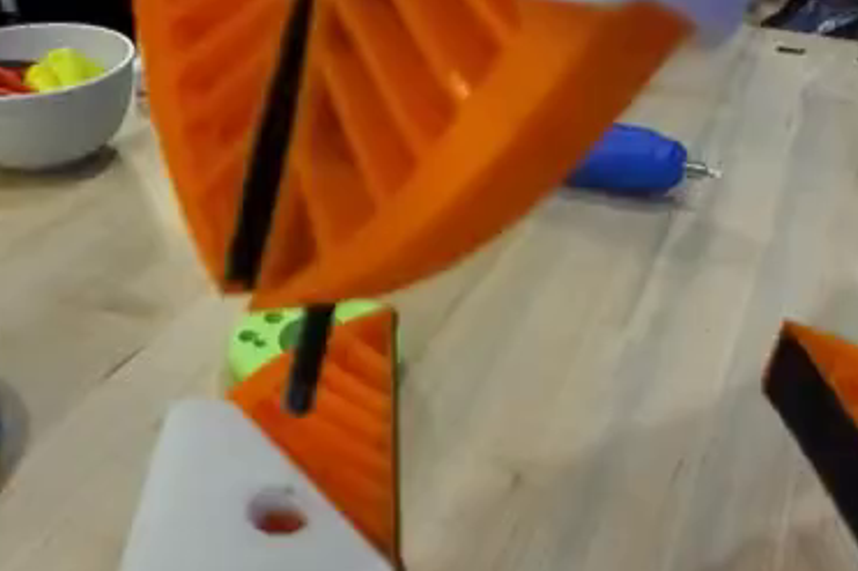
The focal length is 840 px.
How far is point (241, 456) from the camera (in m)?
0.117
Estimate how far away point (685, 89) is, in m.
0.744
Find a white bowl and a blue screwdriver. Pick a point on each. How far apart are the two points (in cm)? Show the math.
White bowl: at (33, 132), depth ≈ 56.4 cm
Blue screwdriver: at (639, 162), depth ≈ 55.9 cm
Gap in the image plane ≈ 40.5 cm
Depth gap = 56.4 - 55.9 = 0.5 cm
Straight-line distance = sqrt(gap in the image plane^2 + depth gap^2) = sqrt(40.5^2 + 0.5^2) = 40.5 cm
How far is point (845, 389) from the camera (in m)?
0.143
